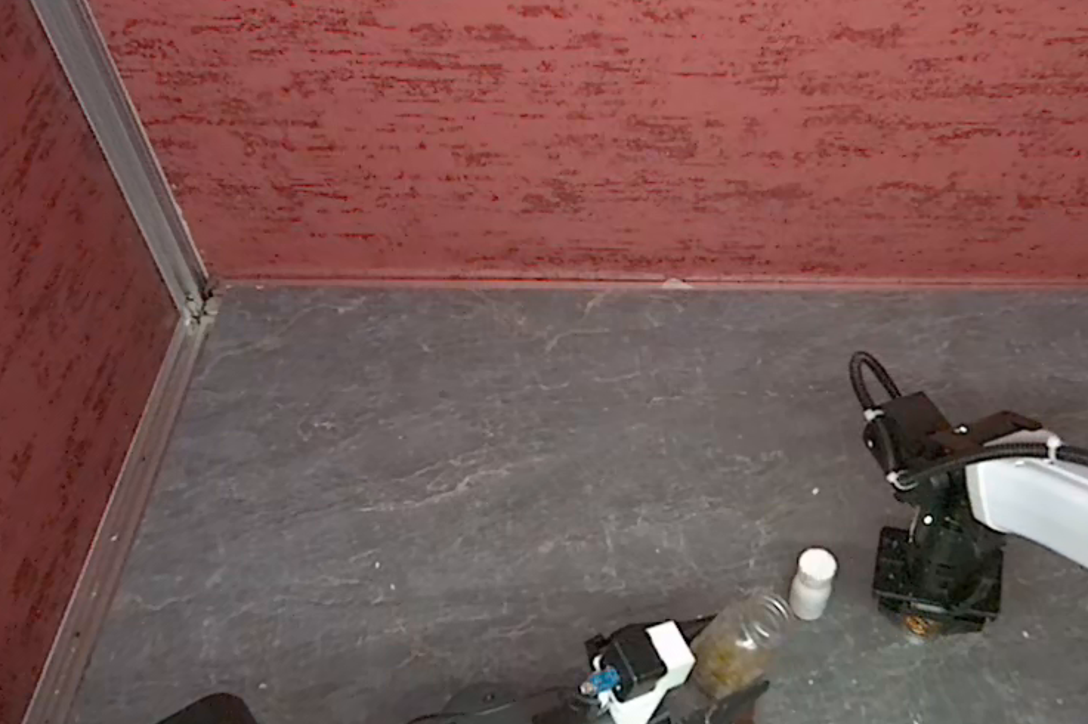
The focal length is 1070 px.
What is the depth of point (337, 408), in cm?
113.7
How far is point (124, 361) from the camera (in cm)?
114.7
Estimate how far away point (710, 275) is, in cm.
126.9
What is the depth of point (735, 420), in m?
1.126
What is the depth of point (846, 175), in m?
1.137
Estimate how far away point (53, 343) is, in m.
1.005
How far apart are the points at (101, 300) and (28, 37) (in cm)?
26.0
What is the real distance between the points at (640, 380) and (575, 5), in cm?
39.0
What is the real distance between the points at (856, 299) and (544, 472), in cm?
41.7
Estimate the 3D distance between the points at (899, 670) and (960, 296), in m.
0.479
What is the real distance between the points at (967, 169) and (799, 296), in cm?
23.1
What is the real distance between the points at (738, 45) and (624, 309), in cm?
33.3
